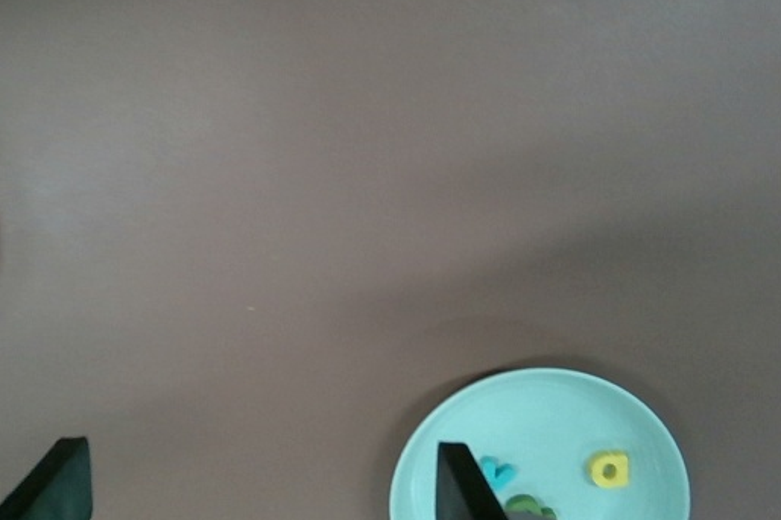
With respect to the fingers, the blue plate at x=541, y=421 is located on the right.
Moving straight along its axis, the tool tip reaches the level of the blue plate at x=541, y=421 after 9.0 inches.
